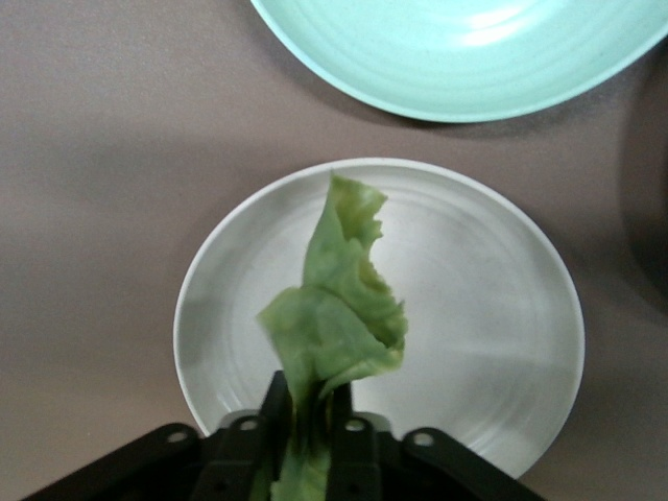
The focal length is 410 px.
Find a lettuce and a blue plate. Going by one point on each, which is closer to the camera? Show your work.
Lettuce: at (337, 328), depth ~ 13.1 cm
Blue plate: at (428, 60), depth ~ 16.9 cm
Comparison: 13.1 < 16.9
Closer to the camera: lettuce
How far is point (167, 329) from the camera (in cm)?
22.9
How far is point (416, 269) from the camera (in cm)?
19.8
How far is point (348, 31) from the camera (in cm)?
16.7
